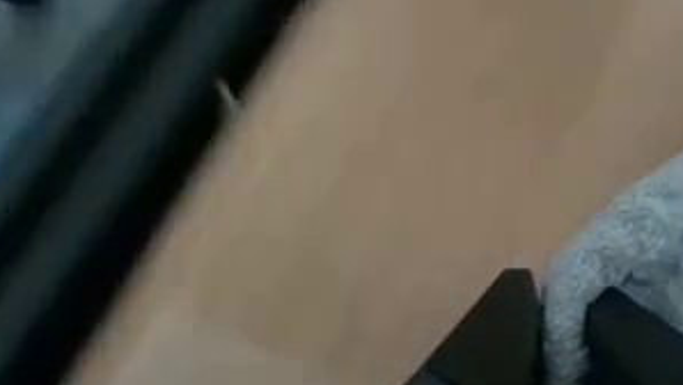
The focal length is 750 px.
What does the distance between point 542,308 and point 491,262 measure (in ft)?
0.064

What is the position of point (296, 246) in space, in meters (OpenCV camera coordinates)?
(-0.006, 0.008, 0.116)

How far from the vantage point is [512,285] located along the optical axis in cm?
9.5

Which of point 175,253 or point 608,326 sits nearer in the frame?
point 608,326

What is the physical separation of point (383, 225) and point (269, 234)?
0.057 feet

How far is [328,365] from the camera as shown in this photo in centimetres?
11.0

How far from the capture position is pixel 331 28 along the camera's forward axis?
0.127m

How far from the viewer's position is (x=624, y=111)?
11.7 cm

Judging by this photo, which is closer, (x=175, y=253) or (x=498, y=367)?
(x=498, y=367)

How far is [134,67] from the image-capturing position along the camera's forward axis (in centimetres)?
12.7

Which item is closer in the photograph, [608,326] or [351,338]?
[608,326]

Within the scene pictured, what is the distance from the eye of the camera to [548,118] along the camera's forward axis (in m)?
0.118

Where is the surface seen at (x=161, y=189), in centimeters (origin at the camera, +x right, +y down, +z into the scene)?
(-2.7, -0.1, 12.2)

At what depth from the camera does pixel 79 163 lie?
0.401 feet

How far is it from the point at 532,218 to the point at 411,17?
1.60 inches

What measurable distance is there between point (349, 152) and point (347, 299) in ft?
0.077

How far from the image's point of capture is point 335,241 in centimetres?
11.6

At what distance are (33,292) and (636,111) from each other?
0.096 metres

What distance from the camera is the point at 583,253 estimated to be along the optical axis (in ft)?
0.319

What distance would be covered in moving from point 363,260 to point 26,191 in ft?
0.165

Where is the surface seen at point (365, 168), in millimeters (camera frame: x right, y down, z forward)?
(4, -4, 119)
